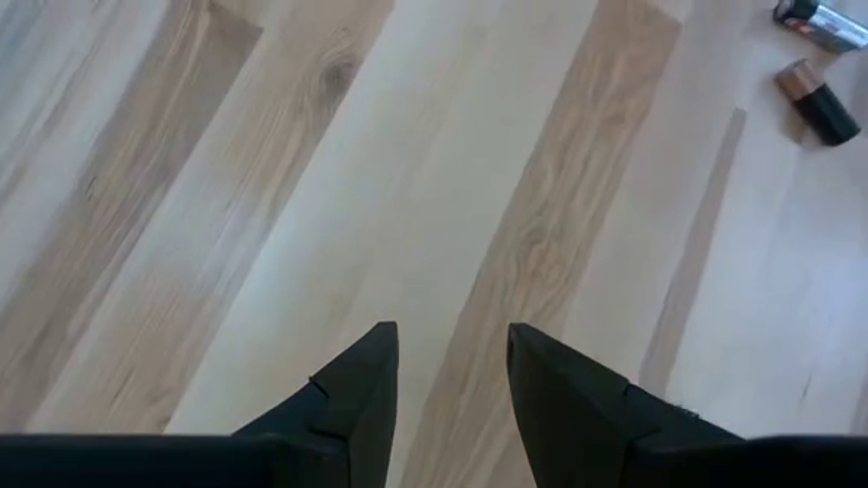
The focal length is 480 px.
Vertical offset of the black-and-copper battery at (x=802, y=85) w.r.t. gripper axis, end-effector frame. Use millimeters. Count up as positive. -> 62
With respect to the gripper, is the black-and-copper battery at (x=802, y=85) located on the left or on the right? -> right
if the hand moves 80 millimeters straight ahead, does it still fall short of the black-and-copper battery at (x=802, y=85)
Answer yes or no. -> yes
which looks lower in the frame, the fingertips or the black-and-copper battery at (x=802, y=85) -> the fingertips
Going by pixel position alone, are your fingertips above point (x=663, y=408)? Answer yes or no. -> yes
